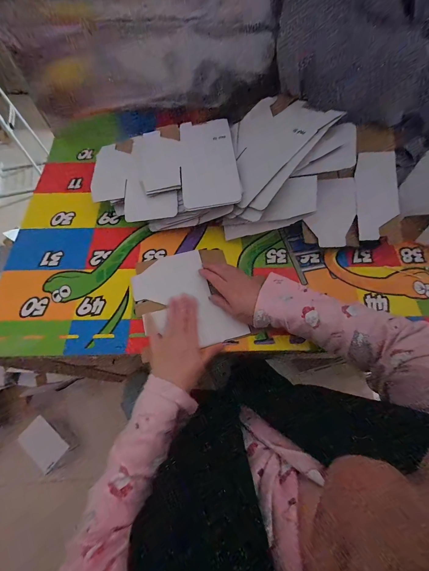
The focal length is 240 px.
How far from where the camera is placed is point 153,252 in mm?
503

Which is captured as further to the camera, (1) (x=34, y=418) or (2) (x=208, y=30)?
(1) (x=34, y=418)

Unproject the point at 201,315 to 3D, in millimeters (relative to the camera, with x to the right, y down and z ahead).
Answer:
(-24, 54, 433)

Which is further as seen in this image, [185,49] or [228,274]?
[185,49]

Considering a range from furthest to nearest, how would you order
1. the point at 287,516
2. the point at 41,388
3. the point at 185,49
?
the point at 41,388 > the point at 185,49 > the point at 287,516

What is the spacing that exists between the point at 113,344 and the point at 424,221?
64.0 cm

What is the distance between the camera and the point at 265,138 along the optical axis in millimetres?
491

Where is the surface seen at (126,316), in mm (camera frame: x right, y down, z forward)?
(-163, 58, 443)

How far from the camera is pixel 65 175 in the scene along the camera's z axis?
58.8cm

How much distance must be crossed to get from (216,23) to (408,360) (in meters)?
0.712

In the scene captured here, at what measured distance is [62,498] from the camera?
0.880 m

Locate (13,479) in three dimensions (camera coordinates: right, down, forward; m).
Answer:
(-0.748, 0.721, 0.888)

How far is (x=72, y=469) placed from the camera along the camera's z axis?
36.07 inches

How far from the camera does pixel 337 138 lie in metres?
0.431

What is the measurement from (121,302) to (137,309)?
0.117 ft

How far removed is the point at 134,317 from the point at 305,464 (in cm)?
33.8

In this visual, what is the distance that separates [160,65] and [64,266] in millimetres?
528

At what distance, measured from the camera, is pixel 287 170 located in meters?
0.430

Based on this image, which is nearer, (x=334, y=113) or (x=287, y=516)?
(x=287, y=516)

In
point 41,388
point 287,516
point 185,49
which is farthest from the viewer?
point 41,388

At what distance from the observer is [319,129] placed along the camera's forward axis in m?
0.423

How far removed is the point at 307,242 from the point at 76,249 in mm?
479

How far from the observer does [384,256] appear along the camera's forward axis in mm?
478
